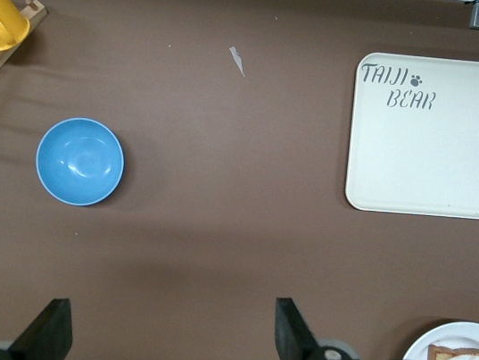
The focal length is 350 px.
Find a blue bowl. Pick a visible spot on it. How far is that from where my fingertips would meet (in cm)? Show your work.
Where the fingertips would meet: at (174, 305), depth ≈ 16.4 cm
Blue bowl: at (79, 161), depth ≈ 56.5 cm
Ahead = object depth - fingertip depth = 56.5 - 16.4 = 40.1 cm
Right of the fingertips ≈ -18.1 cm
Down from the fingertips ≈ -8.4 cm
Total distance = √(ahead² + right² + down²) = √(40.1² + (-18.1)² + (-8.4)²) = 44.8 cm
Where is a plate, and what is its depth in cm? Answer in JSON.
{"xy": [454, 335], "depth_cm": 57.7}
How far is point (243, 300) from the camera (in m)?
0.589
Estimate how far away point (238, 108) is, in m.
0.580
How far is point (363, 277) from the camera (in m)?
0.591
